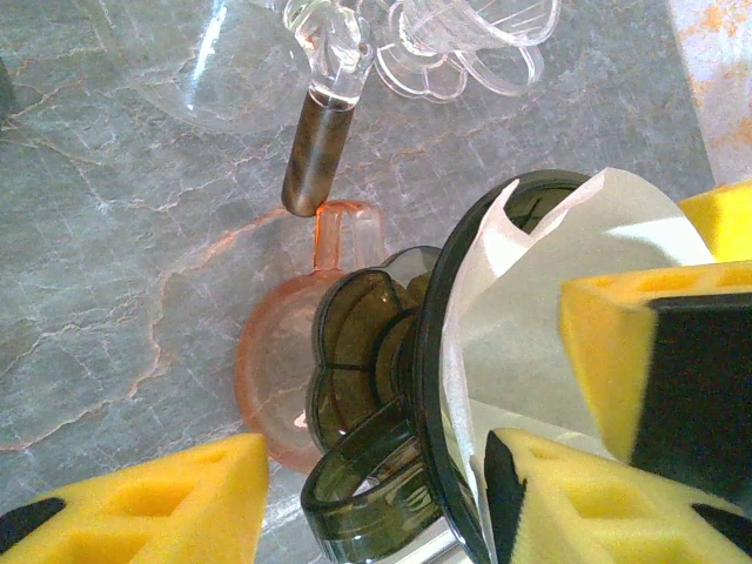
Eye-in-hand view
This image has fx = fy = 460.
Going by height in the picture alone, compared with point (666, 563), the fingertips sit higher.
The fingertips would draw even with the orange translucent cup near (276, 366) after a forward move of 12 centimeters.
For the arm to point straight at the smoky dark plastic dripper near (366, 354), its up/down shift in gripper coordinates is 2 centimeters down.
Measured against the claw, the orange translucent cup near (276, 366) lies left.
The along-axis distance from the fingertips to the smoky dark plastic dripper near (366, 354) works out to 7 centimeters.
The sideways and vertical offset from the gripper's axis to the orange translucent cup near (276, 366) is 5 centimeters left and 7 centimeters down.
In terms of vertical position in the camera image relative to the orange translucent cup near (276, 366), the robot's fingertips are further down.
